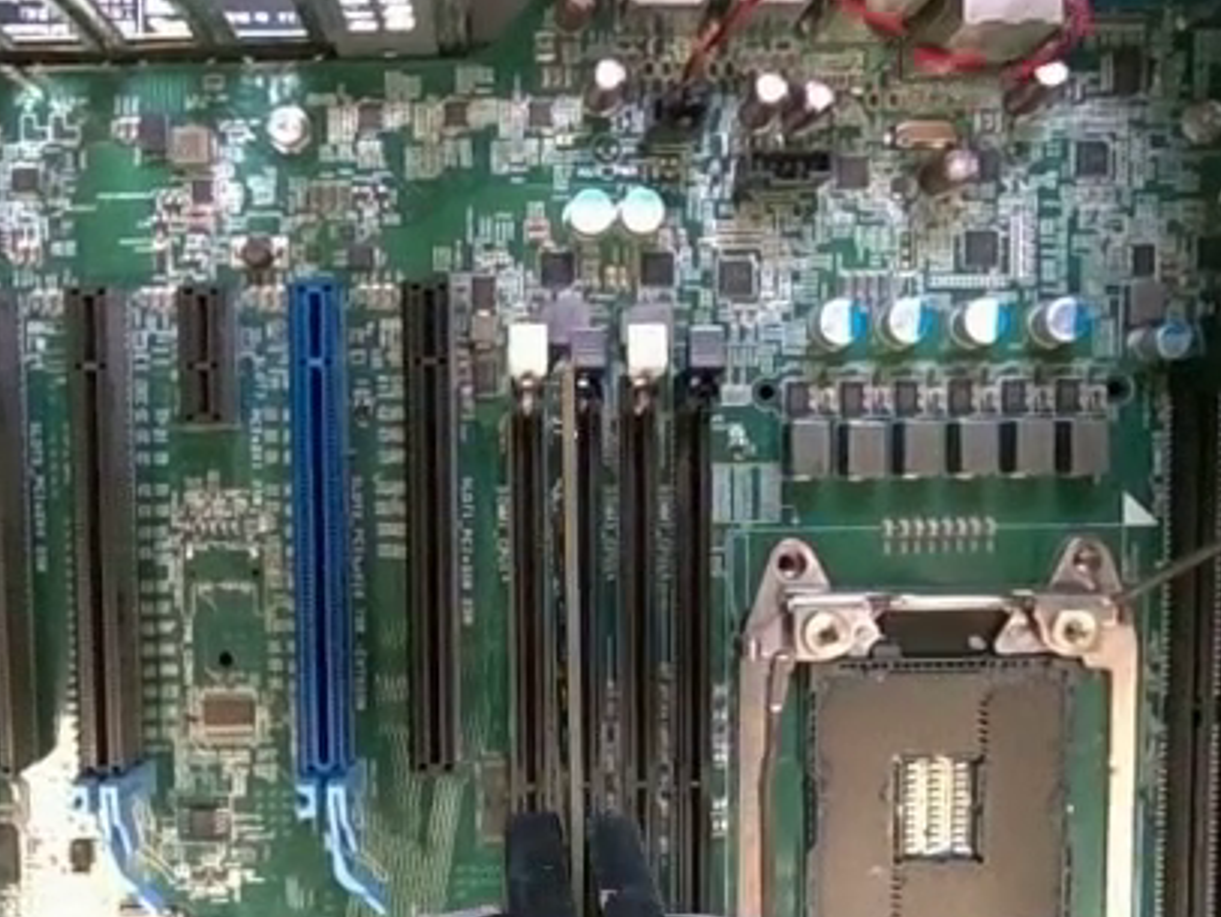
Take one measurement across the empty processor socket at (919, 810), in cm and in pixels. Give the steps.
Physical size ≈ 4.8 cm
Edge pixels: (817, 809), (1063, 812)
Size in pixels = √((1063 - 817)² + (812 - 809)²) = 246 px
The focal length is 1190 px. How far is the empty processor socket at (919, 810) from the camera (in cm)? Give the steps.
Distance = focal length × physical size / size in pixels = 1190 × 4.8 / 246 = 23.2 cm
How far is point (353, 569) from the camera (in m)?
0.23
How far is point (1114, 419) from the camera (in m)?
0.22
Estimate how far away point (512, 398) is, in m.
0.22
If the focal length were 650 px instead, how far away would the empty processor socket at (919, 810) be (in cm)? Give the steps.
Distance = focal length × physical size / size in pixels = 650 × 4.8 / 246 = 12.7 cm
